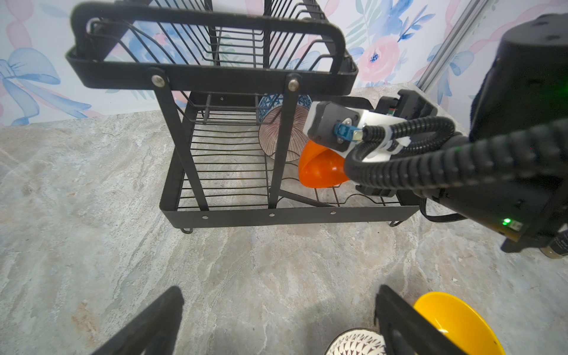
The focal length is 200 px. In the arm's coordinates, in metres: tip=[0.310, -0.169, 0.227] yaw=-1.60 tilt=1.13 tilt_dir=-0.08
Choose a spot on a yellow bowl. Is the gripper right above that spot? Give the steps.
Yellow bowl: at (450, 314)
Going straight down, the gripper lands at: (261, 329)
Error right in the picture ~ 0.250 m
Error up in the picture ~ 0.011 m
Picture right, in the arm's axes = (cos(yaw), sin(yaw)) = (cos(-1.60), sin(-1.60)) = (-0.029, -1.000)
Picture up, in the arm's axes = (-sin(yaw), cos(yaw)) = (1.000, -0.029)
Move = error right * picture right + error up * picture up = 0.250 * (-0.029, -1.000) + 0.011 * (1.000, -0.029) = (0.004, -0.250) m
New position = tip + move = (0.310, -0.169) + (0.004, -0.250) = (0.314, -0.419) m
Distance to move = sqrt(0.004**2 + (-0.250)**2) = 0.250 m
Lined up (within 0.02 m)? 0.250 >= 0.02, so no
